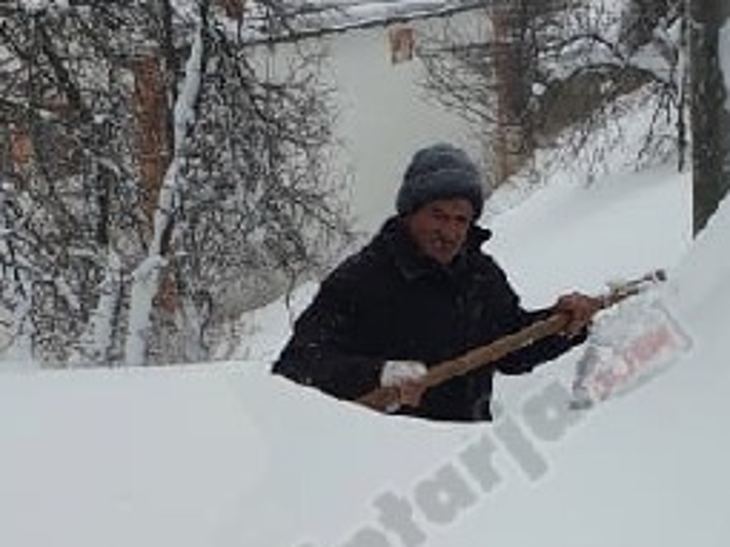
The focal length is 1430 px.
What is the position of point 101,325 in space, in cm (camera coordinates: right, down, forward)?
(-196, 38, 1081)

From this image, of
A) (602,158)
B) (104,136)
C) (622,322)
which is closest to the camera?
(622,322)

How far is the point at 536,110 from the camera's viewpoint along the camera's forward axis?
99.1 ft

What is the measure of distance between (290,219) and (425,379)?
9.05 metres

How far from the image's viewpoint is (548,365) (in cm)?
366

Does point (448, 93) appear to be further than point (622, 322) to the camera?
Yes

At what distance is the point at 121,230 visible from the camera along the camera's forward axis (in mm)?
11502

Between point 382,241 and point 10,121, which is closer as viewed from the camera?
point 382,241

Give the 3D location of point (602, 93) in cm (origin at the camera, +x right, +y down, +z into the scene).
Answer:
(487, -368, 2888)

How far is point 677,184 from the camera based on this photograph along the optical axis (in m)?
22.4

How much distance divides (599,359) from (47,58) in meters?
6.17

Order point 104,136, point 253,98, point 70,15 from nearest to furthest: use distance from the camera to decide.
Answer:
point 70,15, point 104,136, point 253,98

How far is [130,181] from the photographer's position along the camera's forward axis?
34.1ft

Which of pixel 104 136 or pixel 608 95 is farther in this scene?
pixel 608 95

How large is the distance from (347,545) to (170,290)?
10669mm

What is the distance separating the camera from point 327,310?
3.72 m

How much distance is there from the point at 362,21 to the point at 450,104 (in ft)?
14.5

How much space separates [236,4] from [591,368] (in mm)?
9903

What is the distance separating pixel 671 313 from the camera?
9.09 ft

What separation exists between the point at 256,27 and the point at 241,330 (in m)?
4.14

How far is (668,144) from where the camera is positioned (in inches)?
1021

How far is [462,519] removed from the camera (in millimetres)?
2100

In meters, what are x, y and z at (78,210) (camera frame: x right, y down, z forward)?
(-2.27, -0.50, 11.51)
